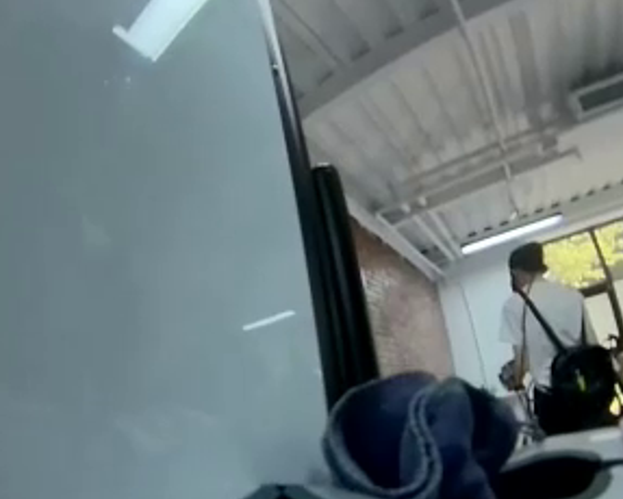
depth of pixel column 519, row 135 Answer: The depth is 267.1 centimetres.
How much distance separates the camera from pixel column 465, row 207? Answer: Depth: 361.6 centimetres.
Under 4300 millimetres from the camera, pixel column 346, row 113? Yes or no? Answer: yes
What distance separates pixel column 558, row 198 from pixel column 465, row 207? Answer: Somewhere around 139.7 centimetres.
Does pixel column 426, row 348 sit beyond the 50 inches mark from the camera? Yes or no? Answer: yes
